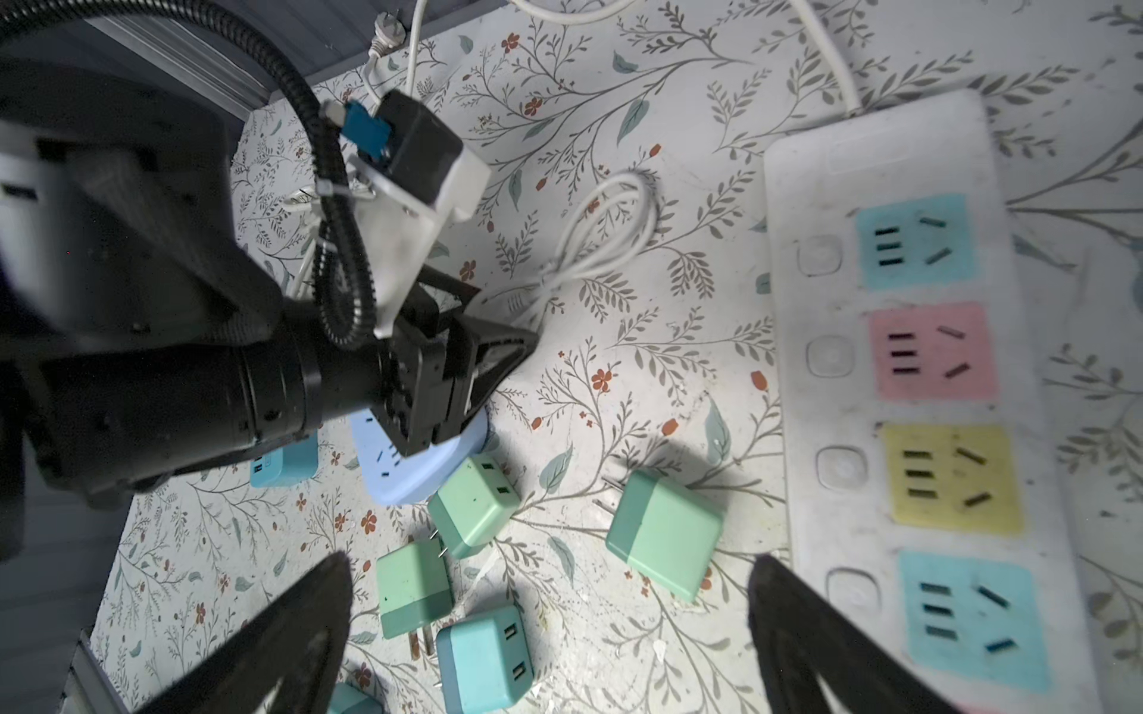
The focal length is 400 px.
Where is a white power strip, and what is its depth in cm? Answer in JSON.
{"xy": [930, 524], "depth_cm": 14.1}
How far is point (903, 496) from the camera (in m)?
0.15
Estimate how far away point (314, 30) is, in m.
0.50
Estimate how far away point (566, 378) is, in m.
0.26
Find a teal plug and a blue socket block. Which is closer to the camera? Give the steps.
Teal plug: pixel (482, 648), depth ~ 21.9 cm
Blue socket block: pixel (970, 601), depth ~ 13.3 cm
Comparison: 13.3 < 21.9
Closer to the camera: blue socket block
